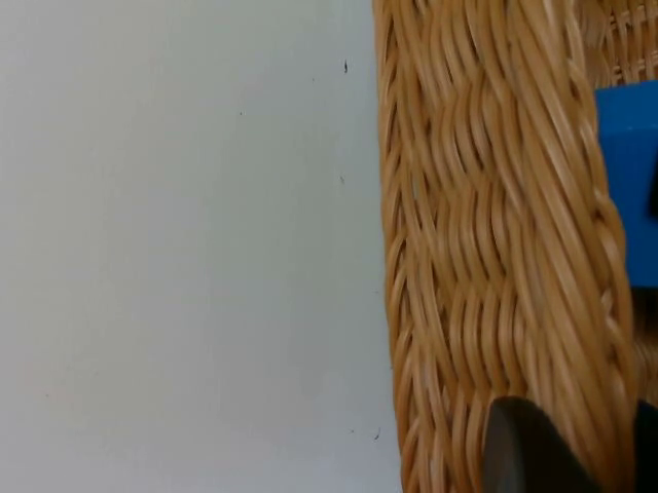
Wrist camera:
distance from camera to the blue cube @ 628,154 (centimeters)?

~17.8 cm

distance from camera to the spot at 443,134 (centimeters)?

~15.2 cm

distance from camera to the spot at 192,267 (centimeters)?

~25.5 cm

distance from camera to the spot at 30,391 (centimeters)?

~21.9 cm

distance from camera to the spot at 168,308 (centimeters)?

~24.7 cm

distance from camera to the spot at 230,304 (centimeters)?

~26.2 cm

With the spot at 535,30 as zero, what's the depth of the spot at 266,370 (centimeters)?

~14.3 cm

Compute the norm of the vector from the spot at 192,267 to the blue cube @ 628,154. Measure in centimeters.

~16.3 cm

